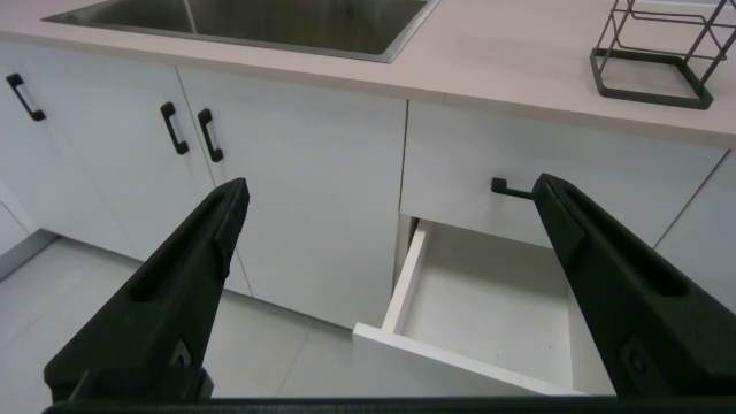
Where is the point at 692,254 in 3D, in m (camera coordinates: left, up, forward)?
(-0.451, -0.057, 0.523)

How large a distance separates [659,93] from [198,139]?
702 millimetres

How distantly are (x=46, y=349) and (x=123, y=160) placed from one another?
0.604 m

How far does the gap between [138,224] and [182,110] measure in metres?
0.435

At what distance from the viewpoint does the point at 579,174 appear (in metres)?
0.500

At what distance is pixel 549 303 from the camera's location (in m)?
0.715

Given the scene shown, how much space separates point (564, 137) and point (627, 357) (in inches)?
17.68

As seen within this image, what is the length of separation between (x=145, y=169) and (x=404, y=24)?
60.0cm

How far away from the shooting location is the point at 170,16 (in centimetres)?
92.0

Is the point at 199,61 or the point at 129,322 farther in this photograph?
the point at 199,61

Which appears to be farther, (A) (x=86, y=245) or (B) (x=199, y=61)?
(A) (x=86, y=245)

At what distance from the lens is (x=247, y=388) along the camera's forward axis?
0.923 metres

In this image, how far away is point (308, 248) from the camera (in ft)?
2.550

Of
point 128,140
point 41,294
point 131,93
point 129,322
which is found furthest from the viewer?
point 41,294

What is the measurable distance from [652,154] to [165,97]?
2.382ft

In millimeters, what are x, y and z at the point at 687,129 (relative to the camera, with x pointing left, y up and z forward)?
(-350, 93, 412)

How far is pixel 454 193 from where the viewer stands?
0.581 m

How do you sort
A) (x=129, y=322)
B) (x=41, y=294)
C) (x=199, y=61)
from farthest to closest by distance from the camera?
(x=41, y=294)
(x=199, y=61)
(x=129, y=322)

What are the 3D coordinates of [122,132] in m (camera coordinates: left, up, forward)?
(0.483, 0.159, 0.739)

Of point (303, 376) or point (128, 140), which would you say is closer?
point (128, 140)

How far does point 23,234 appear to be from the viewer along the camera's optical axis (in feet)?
3.719

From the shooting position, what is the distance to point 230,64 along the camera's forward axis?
544 millimetres

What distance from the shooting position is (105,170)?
838mm
